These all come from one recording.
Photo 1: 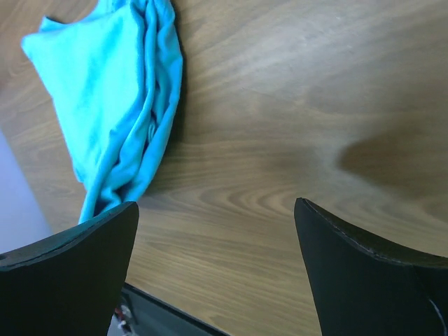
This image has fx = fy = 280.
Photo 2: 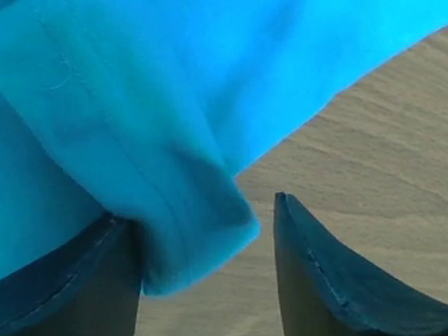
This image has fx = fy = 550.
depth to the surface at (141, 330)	7 in
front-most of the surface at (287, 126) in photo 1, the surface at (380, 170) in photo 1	the surface at (380, 170) in photo 1
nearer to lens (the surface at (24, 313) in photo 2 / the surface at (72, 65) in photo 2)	the surface at (24, 313) in photo 2
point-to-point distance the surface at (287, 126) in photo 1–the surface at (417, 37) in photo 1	3 in
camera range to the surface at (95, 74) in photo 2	4 in
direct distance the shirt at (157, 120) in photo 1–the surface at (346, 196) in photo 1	5 in
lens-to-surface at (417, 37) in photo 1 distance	5 in
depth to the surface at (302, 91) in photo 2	6 in
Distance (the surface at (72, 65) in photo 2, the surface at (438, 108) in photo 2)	6 in
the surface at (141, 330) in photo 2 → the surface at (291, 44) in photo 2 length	4 in
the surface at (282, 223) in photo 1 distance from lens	8 in
